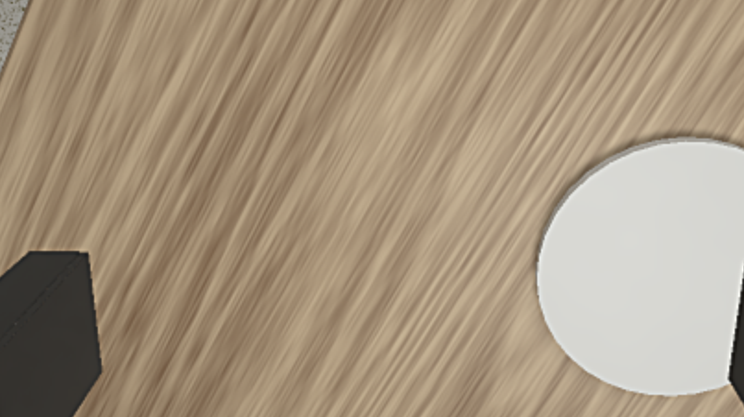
Q: Determine how far the end effector tips are from the coaster at (665,261). In cm, please.
A: 14.0 cm.
